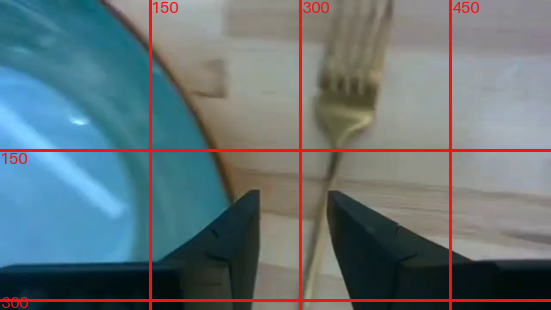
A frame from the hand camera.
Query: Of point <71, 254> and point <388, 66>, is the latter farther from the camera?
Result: no
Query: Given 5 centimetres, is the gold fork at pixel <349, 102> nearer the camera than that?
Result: no
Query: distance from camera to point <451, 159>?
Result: 11.2 centimetres
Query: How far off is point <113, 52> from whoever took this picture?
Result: 11.9 centimetres
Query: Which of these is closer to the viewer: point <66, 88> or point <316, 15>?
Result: point <316, 15>
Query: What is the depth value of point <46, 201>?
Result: 15.7 centimetres
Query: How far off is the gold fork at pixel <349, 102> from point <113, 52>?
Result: 10.2 centimetres
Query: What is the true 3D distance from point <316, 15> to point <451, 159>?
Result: 7.8 centimetres
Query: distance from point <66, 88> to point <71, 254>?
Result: 10.2 centimetres
